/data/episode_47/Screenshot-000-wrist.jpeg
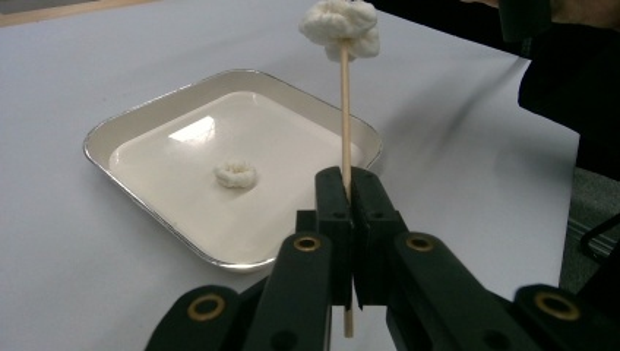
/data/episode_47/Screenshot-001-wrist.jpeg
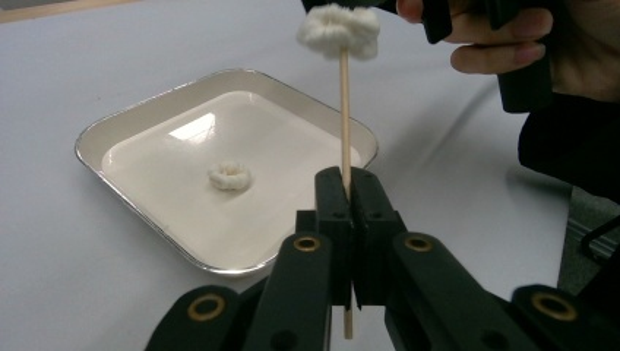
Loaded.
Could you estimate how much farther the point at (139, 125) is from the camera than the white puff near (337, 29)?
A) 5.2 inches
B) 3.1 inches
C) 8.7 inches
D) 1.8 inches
A) 5.2 inches

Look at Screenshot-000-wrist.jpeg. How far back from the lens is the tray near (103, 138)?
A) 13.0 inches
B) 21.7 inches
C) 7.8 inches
C) 7.8 inches

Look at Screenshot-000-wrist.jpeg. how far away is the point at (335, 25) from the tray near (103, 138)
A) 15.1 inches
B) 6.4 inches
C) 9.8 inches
B) 6.4 inches

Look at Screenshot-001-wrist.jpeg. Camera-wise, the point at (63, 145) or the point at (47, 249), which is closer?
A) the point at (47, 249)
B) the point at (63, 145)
A) the point at (47, 249)

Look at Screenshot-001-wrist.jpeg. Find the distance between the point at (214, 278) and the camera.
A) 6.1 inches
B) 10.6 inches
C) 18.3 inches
A) 6.1 inches

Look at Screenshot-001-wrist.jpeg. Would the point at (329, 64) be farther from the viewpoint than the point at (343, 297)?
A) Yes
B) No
A) Yes

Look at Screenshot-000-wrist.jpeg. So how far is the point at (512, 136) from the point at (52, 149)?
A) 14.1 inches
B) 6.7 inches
A) 14.1 inches

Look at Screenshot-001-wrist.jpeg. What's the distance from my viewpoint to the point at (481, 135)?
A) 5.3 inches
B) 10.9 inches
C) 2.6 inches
B) 10.9 inches

